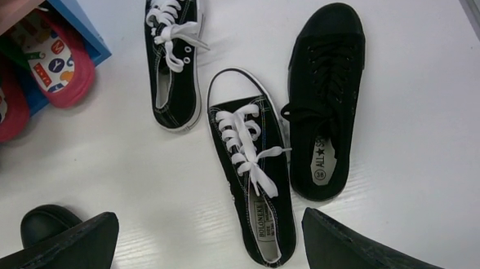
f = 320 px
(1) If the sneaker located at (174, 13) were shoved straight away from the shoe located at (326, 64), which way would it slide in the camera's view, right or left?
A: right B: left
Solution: B
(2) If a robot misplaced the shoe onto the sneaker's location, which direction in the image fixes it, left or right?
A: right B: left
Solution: A
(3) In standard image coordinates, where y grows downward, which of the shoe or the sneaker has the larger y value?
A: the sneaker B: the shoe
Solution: B
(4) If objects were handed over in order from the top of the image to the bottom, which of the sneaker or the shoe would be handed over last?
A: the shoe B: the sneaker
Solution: A
